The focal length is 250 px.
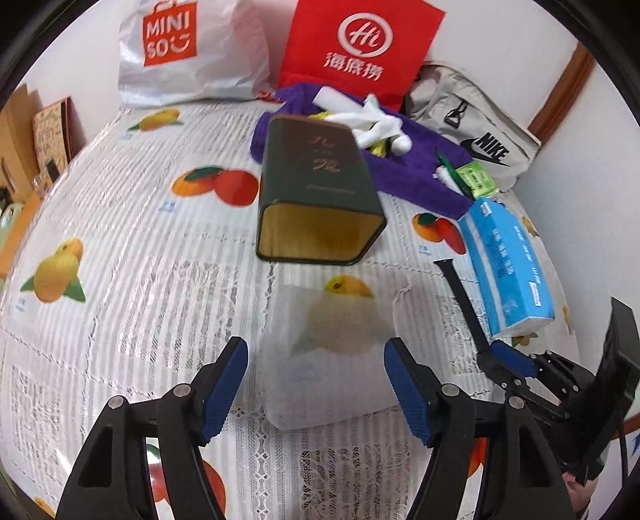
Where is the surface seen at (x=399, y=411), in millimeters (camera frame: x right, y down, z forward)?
(58, 93, 147)

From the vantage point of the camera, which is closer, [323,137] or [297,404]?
[297,404]

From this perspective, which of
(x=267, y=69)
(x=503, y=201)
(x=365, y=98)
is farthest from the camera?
(x=503, y=201)

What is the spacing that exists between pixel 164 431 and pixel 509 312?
0.268 m

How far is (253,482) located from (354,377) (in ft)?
0.312

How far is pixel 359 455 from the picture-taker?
126mm

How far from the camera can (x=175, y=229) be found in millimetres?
170

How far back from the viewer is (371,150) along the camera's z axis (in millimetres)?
250

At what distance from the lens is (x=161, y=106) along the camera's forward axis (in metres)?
0.251

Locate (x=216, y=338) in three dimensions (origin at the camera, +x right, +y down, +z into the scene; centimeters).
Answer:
(-6.2, 3.8, 14.1)

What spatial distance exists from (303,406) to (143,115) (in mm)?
417

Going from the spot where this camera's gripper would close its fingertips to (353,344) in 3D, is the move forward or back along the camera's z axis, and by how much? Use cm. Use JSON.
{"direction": "forward", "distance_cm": 3.3}

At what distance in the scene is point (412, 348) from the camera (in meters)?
0.174

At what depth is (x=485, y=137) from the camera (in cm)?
33.4

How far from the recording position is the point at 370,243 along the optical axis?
172 mm

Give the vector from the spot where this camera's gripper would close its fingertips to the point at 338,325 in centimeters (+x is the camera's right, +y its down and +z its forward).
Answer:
(1.6, -0.2, 3.8)

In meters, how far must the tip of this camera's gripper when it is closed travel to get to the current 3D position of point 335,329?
0.039

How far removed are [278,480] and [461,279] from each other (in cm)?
24.5

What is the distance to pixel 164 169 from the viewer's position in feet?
0.646

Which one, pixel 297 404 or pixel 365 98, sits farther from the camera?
pixel 365 98

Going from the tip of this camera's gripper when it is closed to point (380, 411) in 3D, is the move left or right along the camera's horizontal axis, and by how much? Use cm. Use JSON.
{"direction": "right", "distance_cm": 4.4}

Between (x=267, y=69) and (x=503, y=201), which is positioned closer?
(x=267, y=69)

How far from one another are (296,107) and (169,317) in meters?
0.260

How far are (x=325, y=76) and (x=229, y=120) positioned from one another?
7.35 inches

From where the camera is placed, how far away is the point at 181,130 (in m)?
0.232

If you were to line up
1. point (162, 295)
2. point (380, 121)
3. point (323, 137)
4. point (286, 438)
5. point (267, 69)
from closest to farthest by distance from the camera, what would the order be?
point (286, 438) < point (162, 295) < point (323, 137) < point (380, 121) < point (267, 69)

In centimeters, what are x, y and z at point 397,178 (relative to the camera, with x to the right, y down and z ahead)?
(9.0, -10.9, 24.4)
